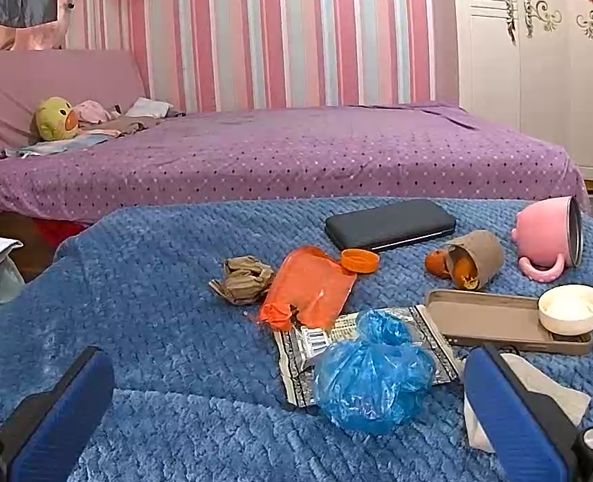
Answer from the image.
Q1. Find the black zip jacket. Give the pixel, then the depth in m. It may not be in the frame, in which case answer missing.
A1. missing

Q2. What's nearer the camera in this picture, the crumpled brown paper wad or the spot at 516,37? It may not be in the frame, in which case answer missing.
A2. The crumpled brown paper wad.

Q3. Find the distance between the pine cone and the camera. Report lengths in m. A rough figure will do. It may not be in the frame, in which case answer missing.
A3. missing

Q4. Distance, the spot at 530,171 to the spot at 187,284 in m? A rough figure will do.
A4. 1.01 m.

Q5. Give a pixel on an orange plastic bag, and its distance along the optical axis in m. It may not be in the frame, in which case answer missing.
A5. 312,289, 0.36 m

Q6. farther from camera: the spot at 549,248 than the spot at 439,161? True or false?
A6. False.

